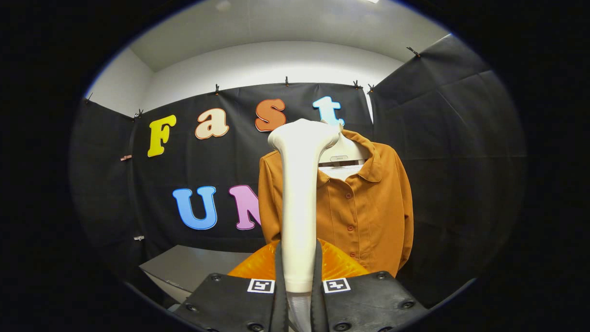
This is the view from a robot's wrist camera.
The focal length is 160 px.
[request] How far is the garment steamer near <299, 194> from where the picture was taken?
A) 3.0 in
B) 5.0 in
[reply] B
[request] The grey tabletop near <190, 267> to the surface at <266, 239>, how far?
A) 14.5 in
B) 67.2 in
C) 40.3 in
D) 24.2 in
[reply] A
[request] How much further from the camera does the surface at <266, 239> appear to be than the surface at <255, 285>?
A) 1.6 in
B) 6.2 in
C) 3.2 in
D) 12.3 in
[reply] D
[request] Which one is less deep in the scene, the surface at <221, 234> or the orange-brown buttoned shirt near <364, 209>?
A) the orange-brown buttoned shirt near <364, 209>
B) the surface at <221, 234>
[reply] A
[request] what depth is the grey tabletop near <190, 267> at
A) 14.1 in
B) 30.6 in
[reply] A
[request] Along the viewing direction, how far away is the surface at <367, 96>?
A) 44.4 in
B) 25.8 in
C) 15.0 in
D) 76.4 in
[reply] A
